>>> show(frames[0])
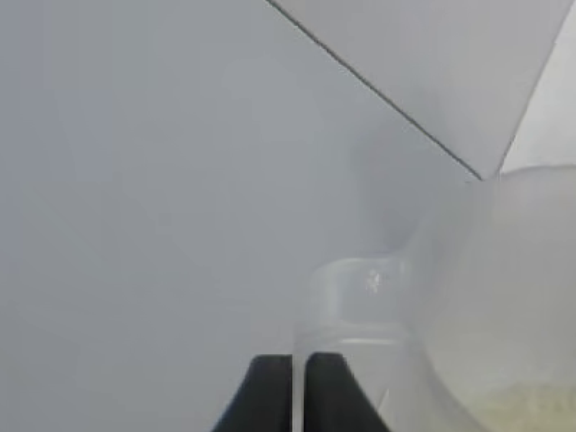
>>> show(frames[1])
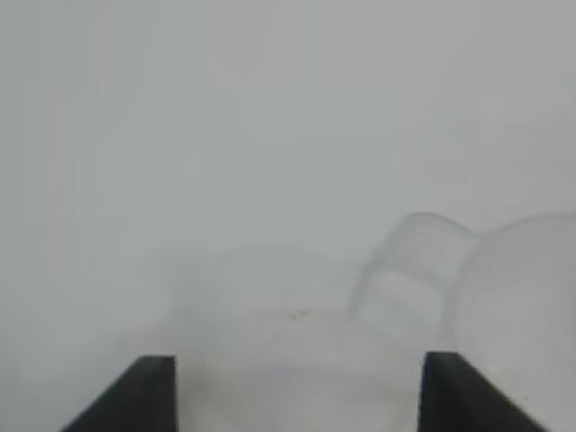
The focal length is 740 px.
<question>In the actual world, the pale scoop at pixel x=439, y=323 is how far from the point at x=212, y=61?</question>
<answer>The direct distance between the pale scoop at pixel x=439, y=323 and the point at x=212, y=61 works out to 169 mm.</answer>
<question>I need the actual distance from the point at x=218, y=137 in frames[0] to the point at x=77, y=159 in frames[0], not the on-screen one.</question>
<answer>From the point at x=218, y=137 in frames[0] to the point at x=77, y=159 in frames[0] it is 81 mm.</answer>
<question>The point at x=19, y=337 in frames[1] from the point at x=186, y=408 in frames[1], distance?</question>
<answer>Between the point at x=19, y=337 in frames[1] and the point at x=186, y=408 in frames[1], the distance is 62 mm.</answer>
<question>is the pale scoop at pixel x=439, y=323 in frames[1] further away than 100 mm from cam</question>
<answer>yep</answer>
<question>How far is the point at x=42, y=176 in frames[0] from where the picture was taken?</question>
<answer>The camera is separated from the point at x=42, y=176 in frames[0] by 373 mm.</answer>
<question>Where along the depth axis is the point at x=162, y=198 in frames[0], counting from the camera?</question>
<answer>The estimated depth of the point at x=162, y=198 in frames[0] from the camera is 407 mm.</answer>
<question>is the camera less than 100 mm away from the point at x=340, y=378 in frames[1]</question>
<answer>nope</answer>
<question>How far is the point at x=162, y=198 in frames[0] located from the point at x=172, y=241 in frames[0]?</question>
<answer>From the point at x=162, y=198 in frames[0] to the point at x=172, y=241 in frames[0] it is 24 mm.</answer>
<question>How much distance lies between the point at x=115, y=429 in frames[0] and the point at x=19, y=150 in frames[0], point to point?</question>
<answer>distance from the point at x=115, y=429 in frames[0] to the point at x=19, y=150 in frames[0] is roughly 151 mm</answer>
